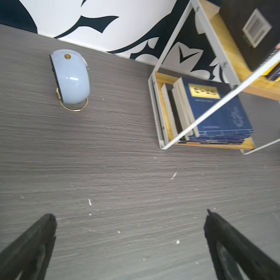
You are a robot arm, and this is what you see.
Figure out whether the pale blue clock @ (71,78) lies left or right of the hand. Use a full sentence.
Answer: For alignment with the pale blue clock @ (71,78), the direction of travel is left.
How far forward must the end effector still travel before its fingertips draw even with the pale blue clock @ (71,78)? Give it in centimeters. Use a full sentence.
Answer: The pale blue clock @ (71,78) lies ahead of the gripper tips, along the gripper axis, by 20.9 centimeters.
